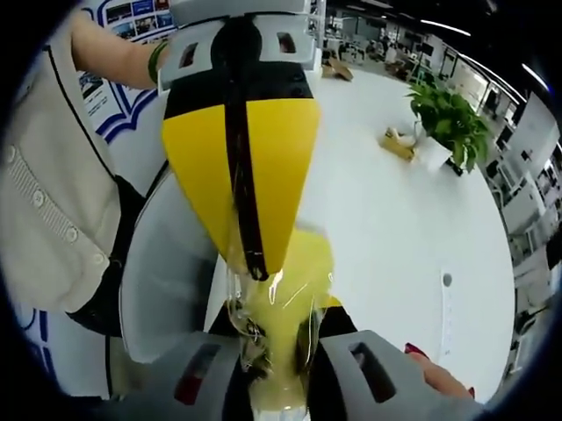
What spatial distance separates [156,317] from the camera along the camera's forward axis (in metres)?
0.26

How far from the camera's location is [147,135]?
127.5cm

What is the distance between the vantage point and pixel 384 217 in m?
0.44

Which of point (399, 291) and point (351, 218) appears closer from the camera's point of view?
point (399, 291)

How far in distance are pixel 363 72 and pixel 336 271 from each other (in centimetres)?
167.4

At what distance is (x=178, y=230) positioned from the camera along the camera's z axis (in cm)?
34.9

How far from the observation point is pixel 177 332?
29.1cm

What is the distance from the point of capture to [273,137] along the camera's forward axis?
0.06m

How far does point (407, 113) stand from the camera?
77.7 cm

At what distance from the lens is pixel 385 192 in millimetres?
480

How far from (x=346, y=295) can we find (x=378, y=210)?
241 millimetres

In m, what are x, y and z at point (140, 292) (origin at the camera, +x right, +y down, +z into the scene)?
(-0.269, 0.160, 0.246)

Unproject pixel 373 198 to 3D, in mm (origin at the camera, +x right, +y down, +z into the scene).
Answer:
(253, -26, 470)

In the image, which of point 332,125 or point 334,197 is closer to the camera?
point 334,197

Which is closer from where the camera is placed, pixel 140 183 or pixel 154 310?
pixel 154 310

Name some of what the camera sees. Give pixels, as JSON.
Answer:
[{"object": "potted plant", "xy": [448, 123]}, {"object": "yellow silicone block", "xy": [306, 263]}]

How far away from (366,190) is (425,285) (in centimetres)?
31.1

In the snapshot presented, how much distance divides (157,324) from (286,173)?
1.344ft
